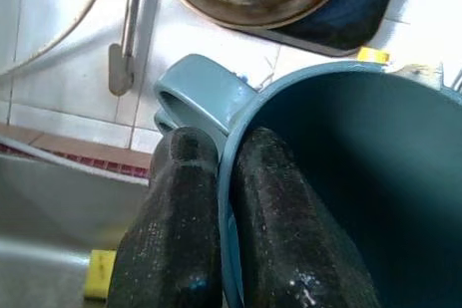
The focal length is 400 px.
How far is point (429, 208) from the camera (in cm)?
10.1
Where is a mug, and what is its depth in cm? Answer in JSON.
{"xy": [402, 156], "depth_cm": 10.0}
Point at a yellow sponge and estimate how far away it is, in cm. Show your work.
Location: (101, 264)
Edges: (94, 298), (104, 250)
Size in pixels = sqrt((104 - 94)^2 + (298 - 250)^2) = 49 px
Physical size ≈ 6.6 cm
Distance = focal length * physical size / size in pixels = 400 * 6.6 / 49 = 53.9 cm
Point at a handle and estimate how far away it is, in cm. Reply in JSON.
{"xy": [201, 95], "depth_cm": 9.0}
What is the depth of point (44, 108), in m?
0.608
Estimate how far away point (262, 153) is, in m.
0.071
